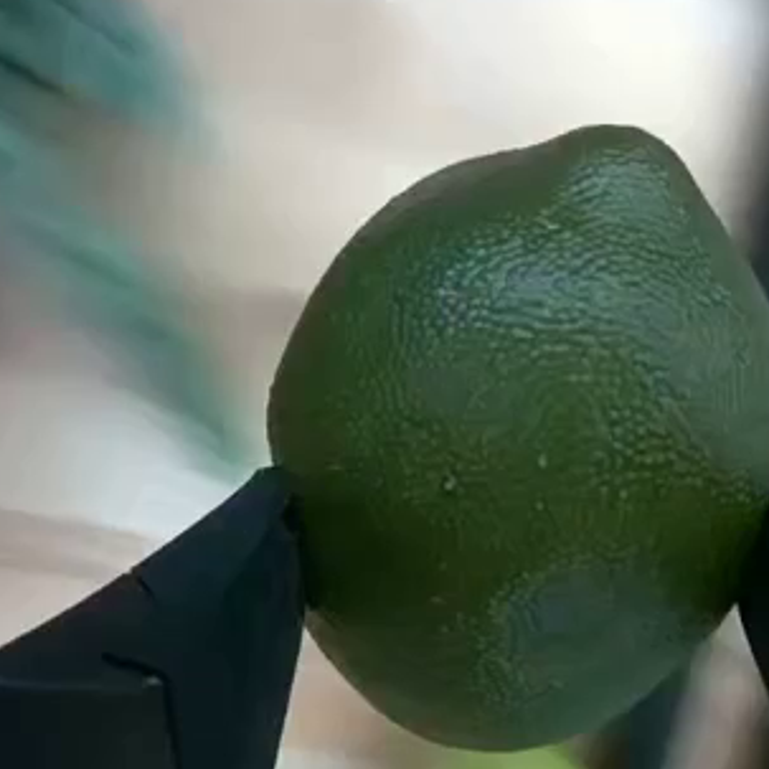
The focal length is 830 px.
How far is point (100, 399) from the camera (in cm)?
23.6
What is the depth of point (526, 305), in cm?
8.3
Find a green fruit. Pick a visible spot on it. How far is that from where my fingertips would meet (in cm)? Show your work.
Where the fingertips would meet: at (545, 519), depth ~ 10.9 cm
Green fruit: at (531, 389), depth ~ 8.2 cm
Forward = object depth - fingertip depth = 8.2 - 10.9 = -2.7 cm
Right of the fingertips ~ -0.4 cm
Down from the fingertips ~ -1.7 cm
Distance = sqrt(forward**2 + right**2 + down**2) = sqrt((-2.7)**2 + (-0.4)**2 + (-1.7)**2) = 3.2 cm
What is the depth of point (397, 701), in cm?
9.9
